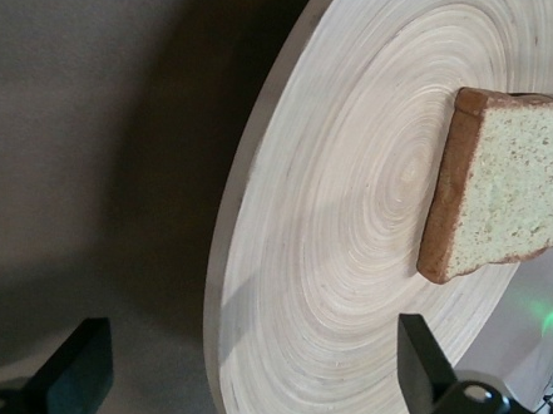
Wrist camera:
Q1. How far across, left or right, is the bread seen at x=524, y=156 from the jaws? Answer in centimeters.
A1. 15 to the right

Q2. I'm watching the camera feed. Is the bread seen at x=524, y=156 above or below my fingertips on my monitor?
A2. above

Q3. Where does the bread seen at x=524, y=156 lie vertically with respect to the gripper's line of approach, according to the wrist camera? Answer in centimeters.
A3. 4 up

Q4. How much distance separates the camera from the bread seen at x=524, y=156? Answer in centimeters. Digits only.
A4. 28

